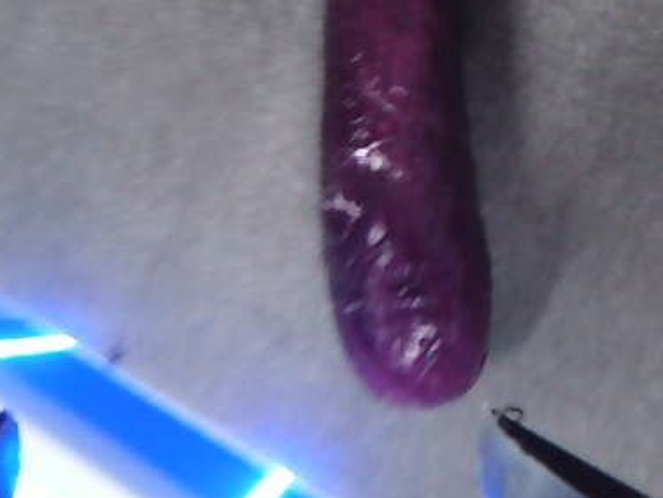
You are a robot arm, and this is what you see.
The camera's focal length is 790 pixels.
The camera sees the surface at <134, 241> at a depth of 25 centimetres.
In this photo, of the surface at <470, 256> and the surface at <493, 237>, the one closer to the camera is the surface at <470, 256>.
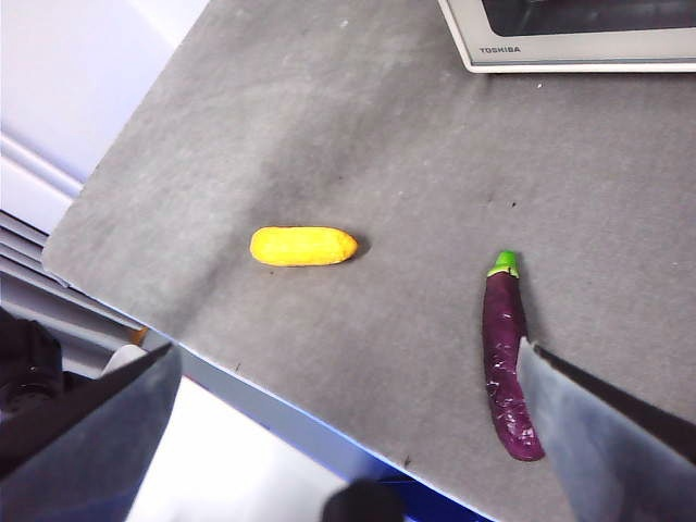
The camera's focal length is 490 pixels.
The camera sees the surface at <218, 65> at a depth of 83 centimetres.
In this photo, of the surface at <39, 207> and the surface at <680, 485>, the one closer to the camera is the surface at <680, 485>.
